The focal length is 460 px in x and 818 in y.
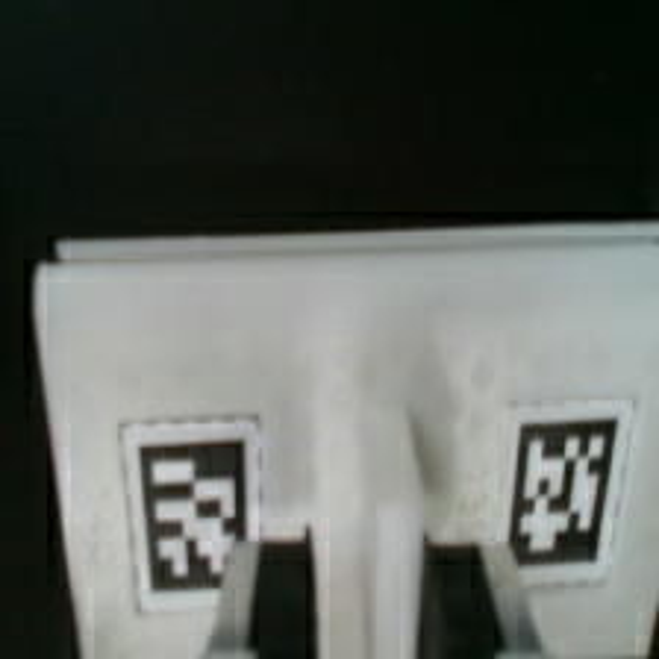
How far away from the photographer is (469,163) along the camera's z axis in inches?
3.85

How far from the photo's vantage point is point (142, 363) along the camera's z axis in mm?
106

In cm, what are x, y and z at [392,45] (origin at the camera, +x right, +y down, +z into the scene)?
(1.2, -3.1, 9.2)

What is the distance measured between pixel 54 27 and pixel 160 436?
0.05 meters

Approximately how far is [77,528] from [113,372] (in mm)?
24

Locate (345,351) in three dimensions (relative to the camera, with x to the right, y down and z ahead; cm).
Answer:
(0.3, 0.4, 10.8)

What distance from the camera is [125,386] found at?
10.8 cm

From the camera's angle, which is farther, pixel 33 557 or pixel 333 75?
pixel 33 557

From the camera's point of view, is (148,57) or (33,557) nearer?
(148,57)

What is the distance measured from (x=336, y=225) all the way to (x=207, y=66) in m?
0.03

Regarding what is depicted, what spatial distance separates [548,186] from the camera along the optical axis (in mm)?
100

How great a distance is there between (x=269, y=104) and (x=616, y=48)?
7.1 cm

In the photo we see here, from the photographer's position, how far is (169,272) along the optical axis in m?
0.10

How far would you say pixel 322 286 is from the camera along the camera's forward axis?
10.2 centimetres

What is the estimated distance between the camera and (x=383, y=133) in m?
0.10

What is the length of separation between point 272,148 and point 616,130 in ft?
0.24

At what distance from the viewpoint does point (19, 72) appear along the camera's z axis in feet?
0.29

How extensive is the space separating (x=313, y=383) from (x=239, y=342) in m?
0.02

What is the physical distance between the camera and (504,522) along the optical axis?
11.9 centimetres

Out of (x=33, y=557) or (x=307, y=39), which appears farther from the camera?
(x=33, y=557)

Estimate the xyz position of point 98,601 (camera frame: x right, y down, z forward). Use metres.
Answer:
(-0.059, 0.039, 0.116)
